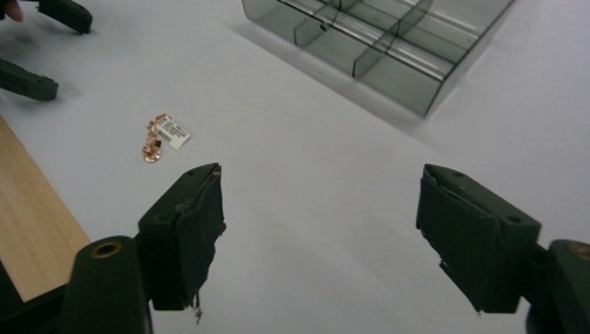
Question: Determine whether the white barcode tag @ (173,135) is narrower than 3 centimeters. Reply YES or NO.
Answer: YES

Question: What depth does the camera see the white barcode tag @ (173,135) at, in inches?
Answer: Approximately 9.0 inches.

